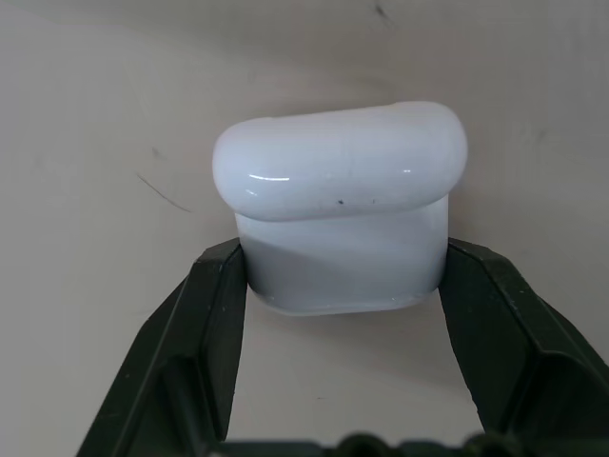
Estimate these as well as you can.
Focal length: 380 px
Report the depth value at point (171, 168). The depth is 3.7 in.
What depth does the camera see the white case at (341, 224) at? It's about 3.2 in away.
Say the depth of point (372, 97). 3.3 in.
